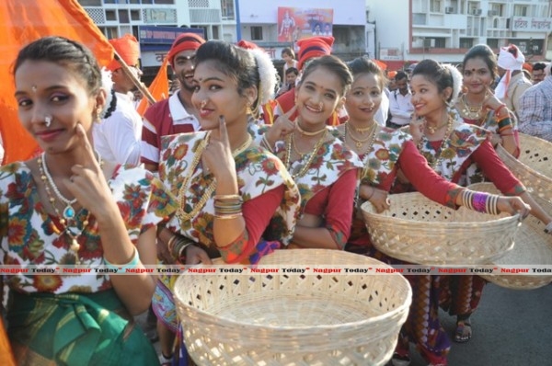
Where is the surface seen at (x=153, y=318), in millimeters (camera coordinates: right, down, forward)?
(-836, 923, 3297)

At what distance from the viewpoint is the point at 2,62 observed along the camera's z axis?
2201 mm

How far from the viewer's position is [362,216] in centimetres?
231

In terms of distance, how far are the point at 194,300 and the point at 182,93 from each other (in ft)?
5.18

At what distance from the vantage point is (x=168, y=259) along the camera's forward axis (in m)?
1.91

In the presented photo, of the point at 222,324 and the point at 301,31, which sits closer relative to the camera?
the point at 222,324

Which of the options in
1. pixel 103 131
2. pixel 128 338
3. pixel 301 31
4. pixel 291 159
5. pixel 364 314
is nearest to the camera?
pixel 128 338

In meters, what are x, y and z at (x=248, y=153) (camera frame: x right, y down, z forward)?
(-0.10, -0.11, 1.81)

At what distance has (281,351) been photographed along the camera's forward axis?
1199 millimetres

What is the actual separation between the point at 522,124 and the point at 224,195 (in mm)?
3684

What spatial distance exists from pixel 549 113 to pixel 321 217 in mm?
3158

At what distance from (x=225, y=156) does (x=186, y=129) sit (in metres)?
1.27

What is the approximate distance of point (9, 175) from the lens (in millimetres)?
1394

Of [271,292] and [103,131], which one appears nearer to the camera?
[271,292]

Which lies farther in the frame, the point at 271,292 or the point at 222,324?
the point at 271,292

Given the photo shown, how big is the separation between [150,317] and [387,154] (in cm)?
200

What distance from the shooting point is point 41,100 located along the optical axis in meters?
1.32

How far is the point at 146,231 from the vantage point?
57.5 inches

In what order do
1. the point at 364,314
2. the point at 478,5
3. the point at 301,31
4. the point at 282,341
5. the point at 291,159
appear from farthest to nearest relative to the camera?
the point at 478,5
the point at 301,31
the point at 291,159
the point at 364,314
the point at 282,341

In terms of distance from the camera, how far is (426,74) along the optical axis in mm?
2709

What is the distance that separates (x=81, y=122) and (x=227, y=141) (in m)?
0.47

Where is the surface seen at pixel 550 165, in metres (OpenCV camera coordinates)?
(1.92, -0.12, 3.39)

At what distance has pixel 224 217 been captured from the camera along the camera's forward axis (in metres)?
1.53
